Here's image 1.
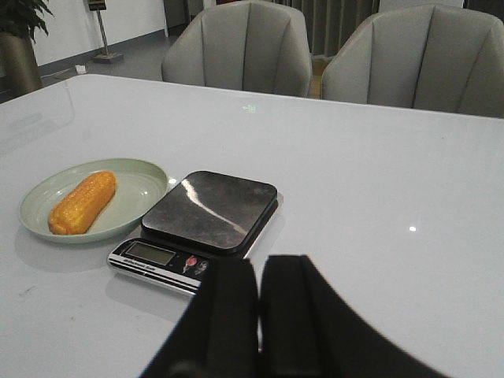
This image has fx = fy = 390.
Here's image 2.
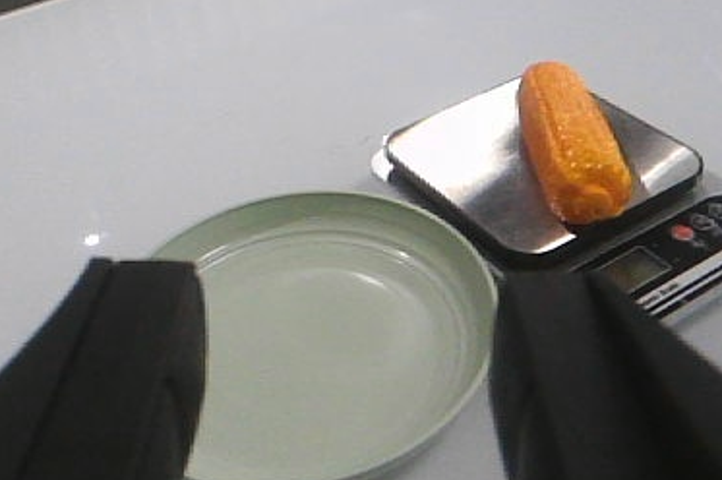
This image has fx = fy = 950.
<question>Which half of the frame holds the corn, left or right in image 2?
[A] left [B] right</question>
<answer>[B] right</answer>
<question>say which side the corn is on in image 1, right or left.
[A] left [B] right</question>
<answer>[A] left</answer>
